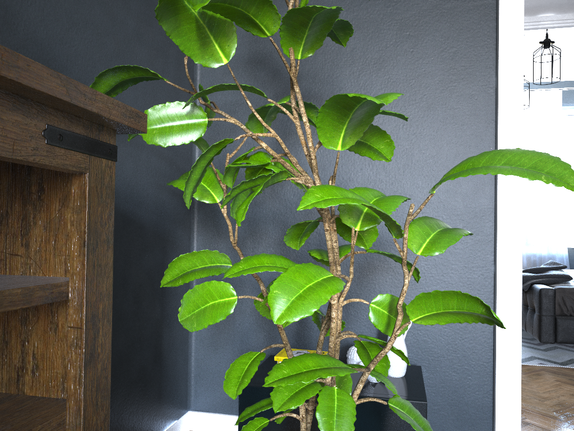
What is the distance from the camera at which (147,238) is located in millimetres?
1961

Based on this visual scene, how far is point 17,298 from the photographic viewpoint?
30.2 inches

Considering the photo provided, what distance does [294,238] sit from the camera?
1395 mm

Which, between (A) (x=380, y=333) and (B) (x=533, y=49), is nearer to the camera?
(A) (x=380, y=333)

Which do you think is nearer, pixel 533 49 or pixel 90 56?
pixel 90 56

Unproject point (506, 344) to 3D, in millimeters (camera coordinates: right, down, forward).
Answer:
(902, 496, 2042)

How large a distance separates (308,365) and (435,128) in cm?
150

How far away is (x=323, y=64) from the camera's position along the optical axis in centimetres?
227

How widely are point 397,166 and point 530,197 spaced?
4.83m

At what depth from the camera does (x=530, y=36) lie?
5153mm

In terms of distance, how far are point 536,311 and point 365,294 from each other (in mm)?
2182

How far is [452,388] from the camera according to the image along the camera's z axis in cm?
212

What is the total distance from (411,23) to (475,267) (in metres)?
1.10

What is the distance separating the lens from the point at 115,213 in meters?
1.74

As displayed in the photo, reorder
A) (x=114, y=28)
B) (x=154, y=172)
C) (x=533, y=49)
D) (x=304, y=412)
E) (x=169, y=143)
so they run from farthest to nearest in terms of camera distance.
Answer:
(x=533, y=49)
(x=154, y=172)
(x=114, y=28)
(x=169, y=143)
(x=304, y=412)

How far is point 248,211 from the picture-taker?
2334mm

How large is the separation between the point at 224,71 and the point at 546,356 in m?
3.28

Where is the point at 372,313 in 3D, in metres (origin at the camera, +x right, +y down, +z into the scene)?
(0.20, 0.21, 1.19)

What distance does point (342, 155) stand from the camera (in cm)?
224

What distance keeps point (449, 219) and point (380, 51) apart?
2.63ft

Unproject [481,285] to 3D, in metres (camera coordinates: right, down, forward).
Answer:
(0.82, 0.26, 2.10)

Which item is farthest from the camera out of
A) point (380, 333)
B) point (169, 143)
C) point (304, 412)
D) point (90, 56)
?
point (380, 333)

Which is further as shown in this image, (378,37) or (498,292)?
(378,37)
